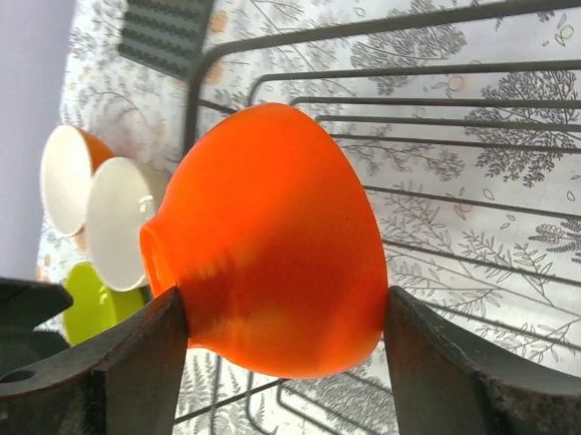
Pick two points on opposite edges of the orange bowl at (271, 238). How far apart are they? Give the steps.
Real size ≈ 9.1 cm
Opposite edges: (204, 134), (325, 375)
Apparent size = sqrt((325 - 204)^2 + (375 - 134)^2) = 270 px
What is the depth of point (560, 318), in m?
0.226
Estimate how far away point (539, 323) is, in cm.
23.3
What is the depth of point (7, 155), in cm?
60.2
